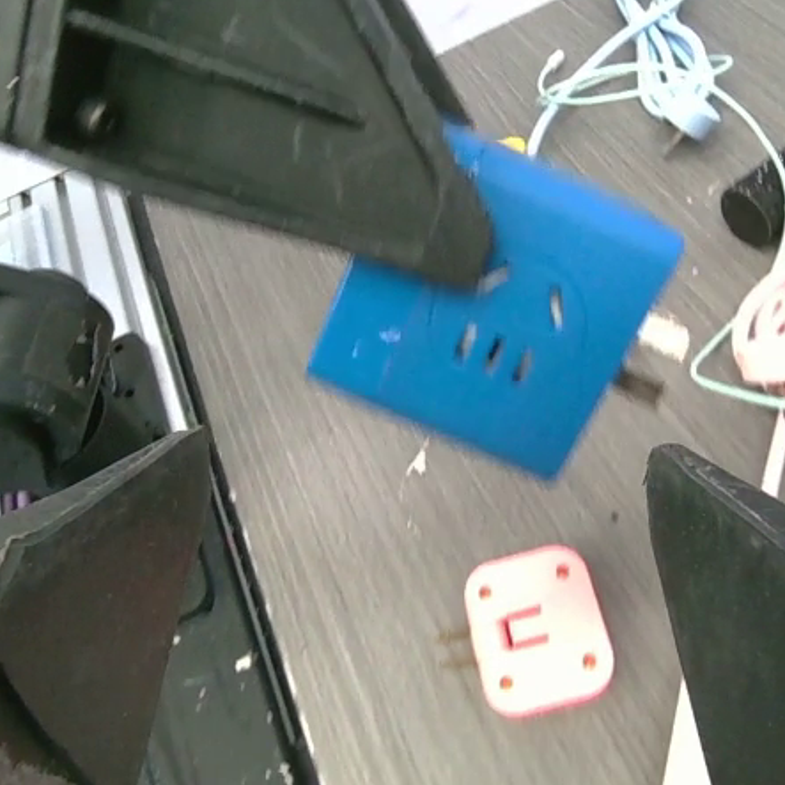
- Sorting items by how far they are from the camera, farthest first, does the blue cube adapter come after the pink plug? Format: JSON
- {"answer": "yes"}
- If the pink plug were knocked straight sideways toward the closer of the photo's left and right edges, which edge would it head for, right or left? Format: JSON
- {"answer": "right"}
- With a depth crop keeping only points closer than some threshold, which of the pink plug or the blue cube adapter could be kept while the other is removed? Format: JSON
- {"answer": "the blue cube adapter"}
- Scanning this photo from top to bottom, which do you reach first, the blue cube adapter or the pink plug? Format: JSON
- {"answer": "the blue cube adapter"}
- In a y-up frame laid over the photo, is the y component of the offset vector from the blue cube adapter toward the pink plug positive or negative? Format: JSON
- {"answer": "negative"}
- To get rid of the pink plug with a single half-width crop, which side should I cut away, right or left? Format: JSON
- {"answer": "right"}
